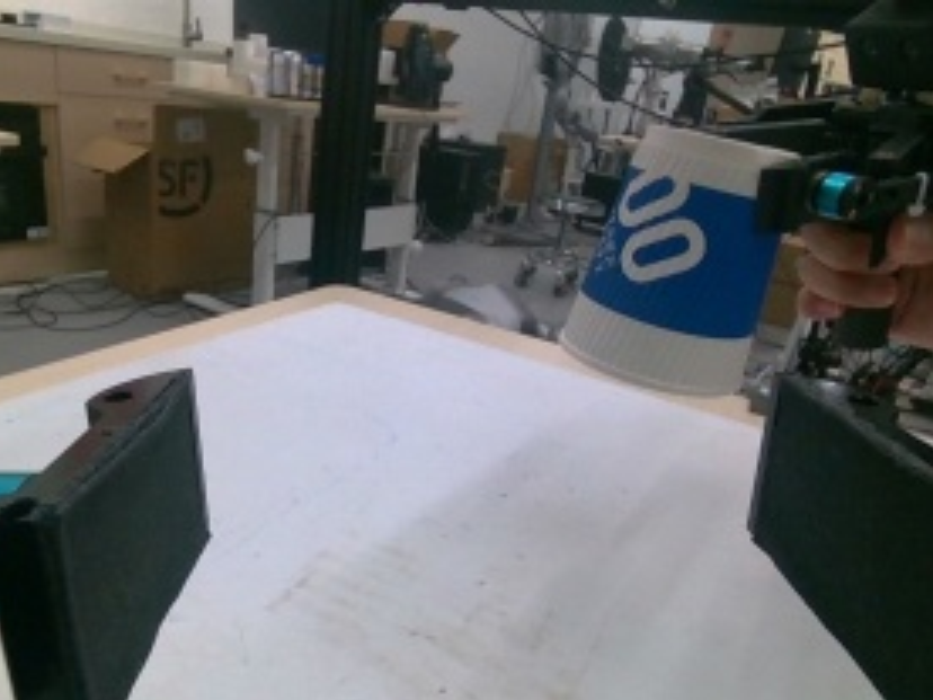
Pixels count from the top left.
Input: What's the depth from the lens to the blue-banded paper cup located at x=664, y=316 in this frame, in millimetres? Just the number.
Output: 274
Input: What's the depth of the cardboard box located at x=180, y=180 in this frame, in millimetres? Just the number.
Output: 2417
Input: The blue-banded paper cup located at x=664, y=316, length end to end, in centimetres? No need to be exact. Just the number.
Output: 9
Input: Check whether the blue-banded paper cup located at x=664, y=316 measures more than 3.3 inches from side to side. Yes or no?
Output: no
